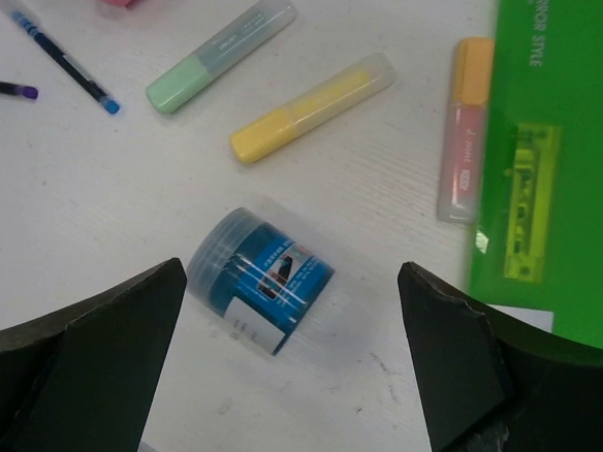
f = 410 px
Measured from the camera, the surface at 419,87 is 0.27 m away.
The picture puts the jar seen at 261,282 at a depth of 0.22 m.
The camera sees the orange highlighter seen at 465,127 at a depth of 0.25 m.
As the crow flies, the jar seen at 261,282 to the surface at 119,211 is 0.15 m.
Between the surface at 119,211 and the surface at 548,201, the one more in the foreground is the surface at 548,201.
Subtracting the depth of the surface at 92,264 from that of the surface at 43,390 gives -0.24 m.
